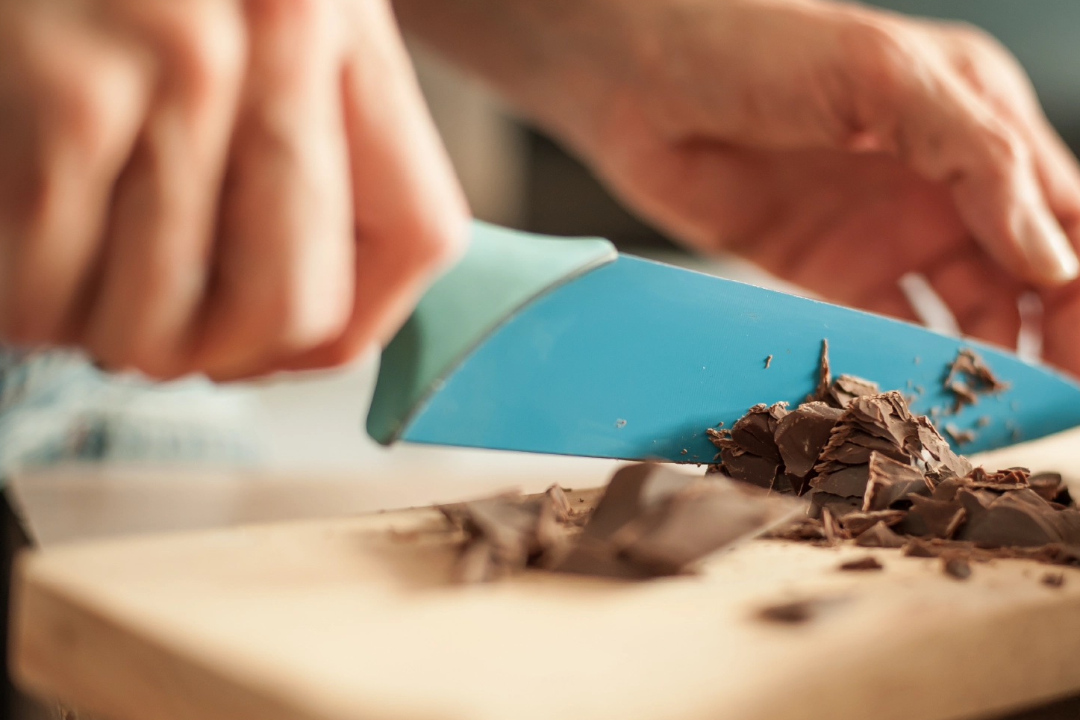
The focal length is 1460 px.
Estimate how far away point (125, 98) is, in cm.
21.5
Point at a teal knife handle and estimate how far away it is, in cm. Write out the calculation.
Position in the image: (472, 314)
Edges: (365, 423), (600, 239)
Span in the image = √((600 − 365)² + (423 − 239)²) = 298 px
True span ≈ 5.5 cm
Depth = focal length × true span ÷ span in the image = 1460 × 5.5 ÷ 298 = 26.9 cm
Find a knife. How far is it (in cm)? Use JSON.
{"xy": [659, 360], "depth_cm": 29.2}
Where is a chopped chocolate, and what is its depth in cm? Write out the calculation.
Position in the image: (672, 522)
Edges: (557, 568), (804, 502)
Span in the image = √((804 − 557)² + (568 − 502)²) = 256 px
True span ≈ 4.3 cm
Depth = focal length × true span ÷ span in the image = 1460 × 4.3 ÷ 256 = 24.5 cm
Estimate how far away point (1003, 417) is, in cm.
35.2
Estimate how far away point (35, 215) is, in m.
0.215
